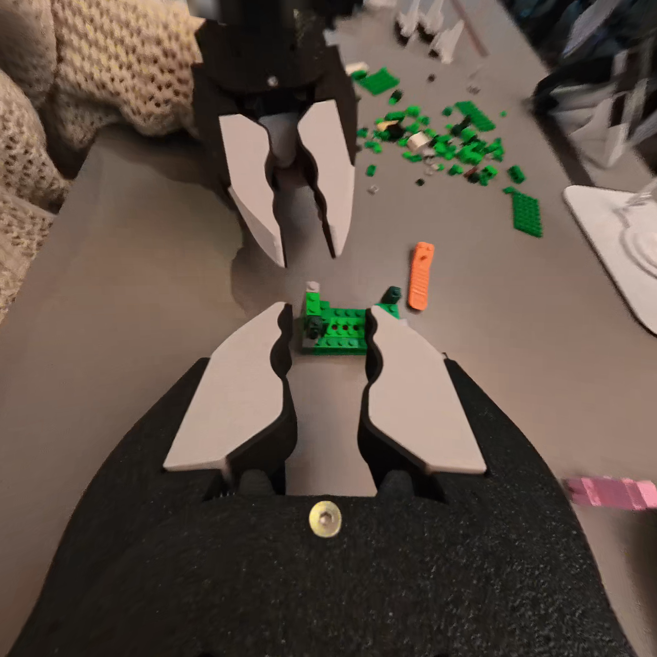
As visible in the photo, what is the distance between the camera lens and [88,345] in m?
0.179

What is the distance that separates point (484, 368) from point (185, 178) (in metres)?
0.315

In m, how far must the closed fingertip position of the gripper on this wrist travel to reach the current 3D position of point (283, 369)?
0.048

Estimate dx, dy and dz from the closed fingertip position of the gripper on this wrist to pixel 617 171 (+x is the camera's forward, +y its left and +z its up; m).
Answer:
(0.285, -0.448, 0.235)

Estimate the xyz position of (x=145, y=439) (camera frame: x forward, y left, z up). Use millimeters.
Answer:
(66, 44, -27)

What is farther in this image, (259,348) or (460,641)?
(259,348)

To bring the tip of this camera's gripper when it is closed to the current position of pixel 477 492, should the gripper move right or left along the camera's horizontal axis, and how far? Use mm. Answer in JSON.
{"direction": "right", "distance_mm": 31}

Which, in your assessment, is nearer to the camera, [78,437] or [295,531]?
[295,531]

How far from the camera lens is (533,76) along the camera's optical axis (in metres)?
0.532

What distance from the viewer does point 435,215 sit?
301 millimetres

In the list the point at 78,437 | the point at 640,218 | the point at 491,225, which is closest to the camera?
the point at 78,437

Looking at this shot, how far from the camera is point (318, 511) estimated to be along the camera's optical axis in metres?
0.051

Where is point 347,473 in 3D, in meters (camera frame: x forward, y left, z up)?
(0.177, -0.012, -0.093)

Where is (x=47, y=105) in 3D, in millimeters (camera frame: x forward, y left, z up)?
(243, 248, 197)

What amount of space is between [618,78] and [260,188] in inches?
21.35

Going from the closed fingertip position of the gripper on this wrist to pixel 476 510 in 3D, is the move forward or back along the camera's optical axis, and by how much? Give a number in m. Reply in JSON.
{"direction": "back", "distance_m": 0.089}

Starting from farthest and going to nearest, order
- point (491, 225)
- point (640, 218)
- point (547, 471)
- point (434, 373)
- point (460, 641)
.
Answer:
point (640, 218) > point (491, 225) > point (434, 373) > point (547, 471) > point (460, 641)

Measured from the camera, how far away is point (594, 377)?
0.250 m

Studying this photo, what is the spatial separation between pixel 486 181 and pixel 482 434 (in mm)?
376

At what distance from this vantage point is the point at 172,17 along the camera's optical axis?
0.212 m

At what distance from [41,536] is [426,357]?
20.5 cm

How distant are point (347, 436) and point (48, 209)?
30.0 centimetres

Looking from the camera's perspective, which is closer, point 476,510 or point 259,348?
point 476,510

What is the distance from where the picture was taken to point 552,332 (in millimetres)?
263

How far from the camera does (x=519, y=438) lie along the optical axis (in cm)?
6.8

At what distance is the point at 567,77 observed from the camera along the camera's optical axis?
40.8 centimetres

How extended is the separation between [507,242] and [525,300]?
7.4cm
